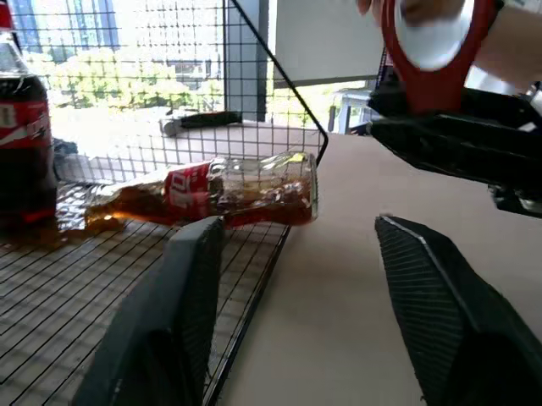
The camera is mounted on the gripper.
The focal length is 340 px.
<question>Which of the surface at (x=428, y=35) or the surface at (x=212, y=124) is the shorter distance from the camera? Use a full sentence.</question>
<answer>Comparing the surface at (x=428, y=35) and the surface at (x=212, y=124), the smaller distance from the camera belongs to the surface at (x=428, y=35).</answer>
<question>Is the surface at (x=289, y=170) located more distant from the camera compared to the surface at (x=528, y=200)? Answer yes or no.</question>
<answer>yes</answer>
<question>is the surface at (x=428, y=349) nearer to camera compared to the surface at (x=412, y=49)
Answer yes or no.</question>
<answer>yes</answer>
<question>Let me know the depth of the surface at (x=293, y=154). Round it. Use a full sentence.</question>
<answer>The surface at (x=293, y=154) appears at a camera distance of 25 cm.</answer>
